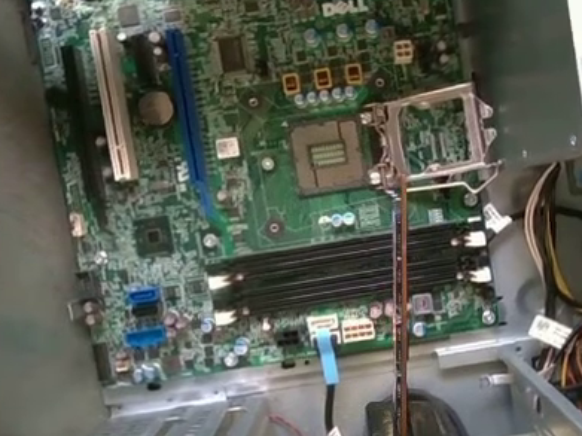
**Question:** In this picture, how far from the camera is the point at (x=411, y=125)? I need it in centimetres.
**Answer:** It's 34.4 centimetres away.

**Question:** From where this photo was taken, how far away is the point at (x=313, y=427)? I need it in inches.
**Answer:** I'd say 14.5 inches.

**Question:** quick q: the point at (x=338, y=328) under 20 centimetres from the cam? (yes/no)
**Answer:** No

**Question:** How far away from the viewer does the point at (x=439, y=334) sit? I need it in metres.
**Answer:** Approximately 0.346 metres.

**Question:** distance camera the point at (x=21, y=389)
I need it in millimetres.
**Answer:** Roughly 297 millimetres.

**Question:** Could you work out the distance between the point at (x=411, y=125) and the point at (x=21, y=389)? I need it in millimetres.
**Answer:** The distance is about 248 millimetres.

